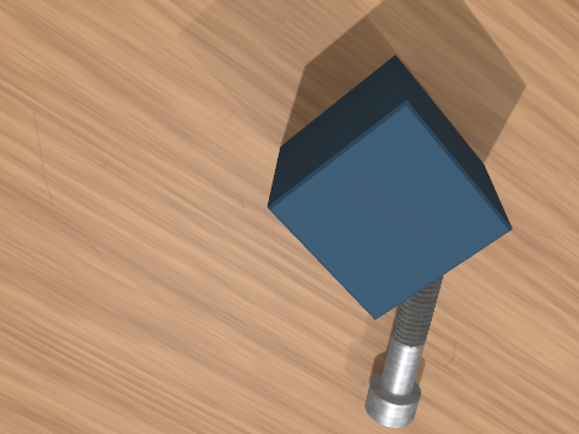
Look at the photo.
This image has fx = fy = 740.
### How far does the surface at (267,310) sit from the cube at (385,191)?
61 millimeters

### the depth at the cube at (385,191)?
127 millimeters

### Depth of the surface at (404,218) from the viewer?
129 millimeters

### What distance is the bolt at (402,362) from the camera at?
168 millimeters

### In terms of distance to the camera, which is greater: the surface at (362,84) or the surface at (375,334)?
the surface at (375,334)

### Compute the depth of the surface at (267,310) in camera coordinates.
176 millimeters

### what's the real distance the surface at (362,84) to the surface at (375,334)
63 millimeters

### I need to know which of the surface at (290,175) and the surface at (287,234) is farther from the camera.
the surface at (287,234)

